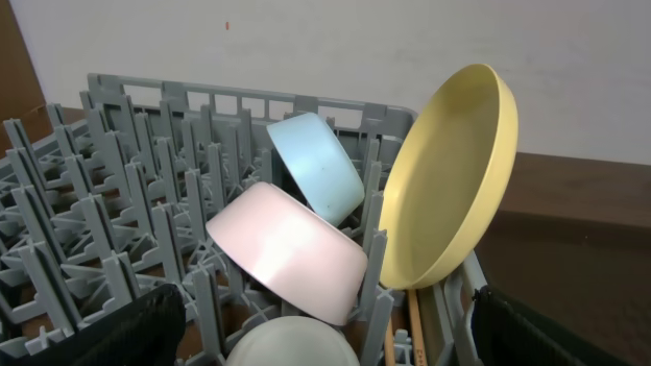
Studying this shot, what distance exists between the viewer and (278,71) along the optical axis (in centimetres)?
56.8

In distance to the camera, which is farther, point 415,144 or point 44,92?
point 44,92

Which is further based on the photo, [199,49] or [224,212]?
[199,49]

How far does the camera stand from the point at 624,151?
1.983 feet

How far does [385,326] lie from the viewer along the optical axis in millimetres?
200

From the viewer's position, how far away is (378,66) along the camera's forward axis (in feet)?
1.820

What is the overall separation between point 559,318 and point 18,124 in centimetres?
54.6

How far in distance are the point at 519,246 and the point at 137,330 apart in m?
0.402

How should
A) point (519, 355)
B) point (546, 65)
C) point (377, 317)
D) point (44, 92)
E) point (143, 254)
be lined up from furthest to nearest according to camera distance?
point (44, 92)
point (546, 65)
point (143, 254)
point (377, 317)
point (519, 355)

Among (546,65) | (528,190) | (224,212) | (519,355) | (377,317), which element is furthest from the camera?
(546,65)

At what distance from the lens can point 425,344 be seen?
0.255 metres

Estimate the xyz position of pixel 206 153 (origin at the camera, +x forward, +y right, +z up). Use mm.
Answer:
(454, -160, 39)

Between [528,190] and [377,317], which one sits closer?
[377,317]

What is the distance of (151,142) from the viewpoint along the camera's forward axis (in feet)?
1.416

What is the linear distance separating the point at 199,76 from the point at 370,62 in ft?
0.953

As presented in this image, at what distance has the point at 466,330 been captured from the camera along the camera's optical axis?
7.67 inches

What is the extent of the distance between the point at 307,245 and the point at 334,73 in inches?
17.00

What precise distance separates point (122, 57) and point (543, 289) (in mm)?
682

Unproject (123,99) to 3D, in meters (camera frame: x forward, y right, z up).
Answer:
(0.438, -0.263, 0.109)

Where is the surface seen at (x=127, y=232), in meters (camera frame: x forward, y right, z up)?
(0.330, -0.194, -0.048)

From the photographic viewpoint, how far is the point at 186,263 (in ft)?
1.032

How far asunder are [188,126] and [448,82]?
0.981ft

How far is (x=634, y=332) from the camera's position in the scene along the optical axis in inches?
11.51
